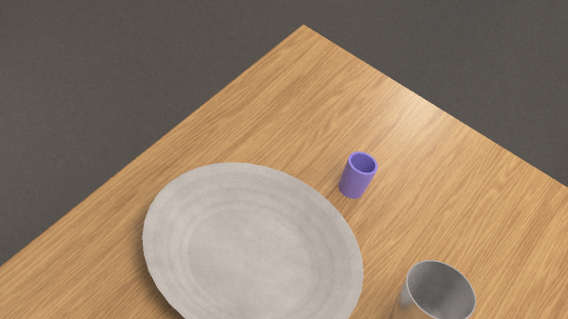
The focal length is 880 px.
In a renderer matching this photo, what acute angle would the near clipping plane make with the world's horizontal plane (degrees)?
45
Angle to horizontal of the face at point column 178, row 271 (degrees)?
21
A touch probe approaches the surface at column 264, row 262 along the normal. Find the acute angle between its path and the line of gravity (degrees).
0
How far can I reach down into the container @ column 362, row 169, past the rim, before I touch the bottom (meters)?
0.044
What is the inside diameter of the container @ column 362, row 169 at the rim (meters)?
0.029
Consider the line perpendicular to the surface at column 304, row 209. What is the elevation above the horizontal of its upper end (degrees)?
64
